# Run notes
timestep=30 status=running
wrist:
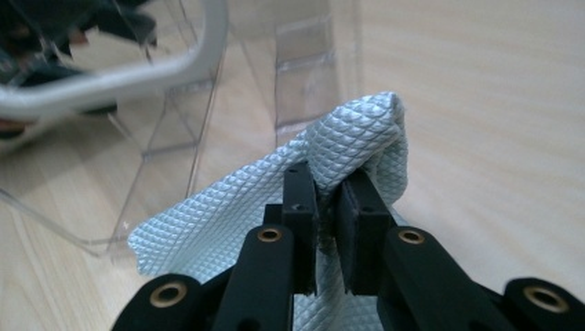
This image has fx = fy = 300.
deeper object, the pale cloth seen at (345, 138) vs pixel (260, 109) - Pixel (260, 109).
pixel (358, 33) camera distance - 28 centimetres.
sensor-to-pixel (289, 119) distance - 21 centimetres.
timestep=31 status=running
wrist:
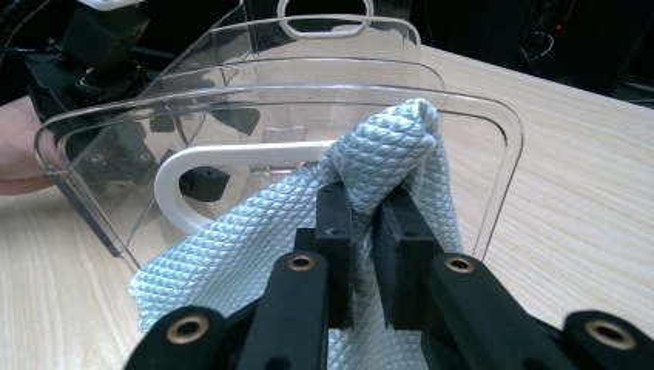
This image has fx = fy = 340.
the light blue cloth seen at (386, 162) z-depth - 9 centimetres.
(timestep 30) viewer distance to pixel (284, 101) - 23 centimetres.
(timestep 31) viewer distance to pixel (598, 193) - 27 centimetres.
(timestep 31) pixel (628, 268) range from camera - 21 centimetres.
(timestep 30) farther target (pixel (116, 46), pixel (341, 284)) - Pixel (116, 46).
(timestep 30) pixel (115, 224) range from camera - 18 centimetres.
